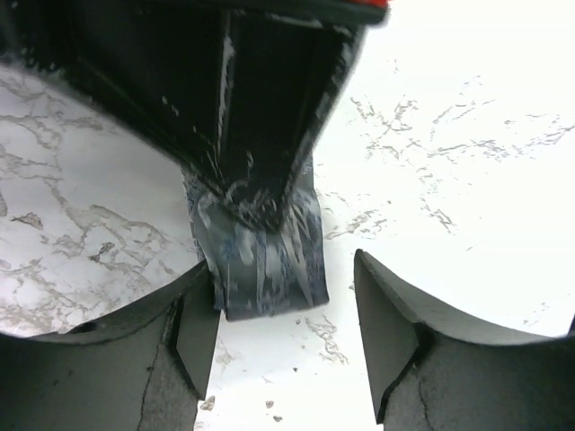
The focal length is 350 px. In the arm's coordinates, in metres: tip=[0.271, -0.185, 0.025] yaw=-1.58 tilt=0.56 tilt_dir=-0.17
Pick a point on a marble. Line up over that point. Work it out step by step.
Marble: at (444, 157)
Where the gripper would land: (288, 260)
Error right in the image ≈ 0.075 m
Error up in the image ≈ 0.040 m
Image right, in the arm's axes = (cos(yaw), sin(yaw)) = (cos(-1.58), sin(-1.58)) = (-0.009, -1.000)
Image up, in the arm's axes = (-sin(yaw), cos(yaw)) = (1.000, -0.009)
Move = error right × image right + error up × image up = 0.075 × (-0.009, -1.000) + 0.040 × (1.000, -0.009) = (0.039, -0.075) m
Goal = tip + move = (0.271, -0.185) + (0.039, -0.075) = (0.310, -0.260) m
Distance to move = √(0.039² + (-0.075)²) = 0.085 m
Lined up before the move (within 0.02 m)? 0.085 ≥ 0.02, so no
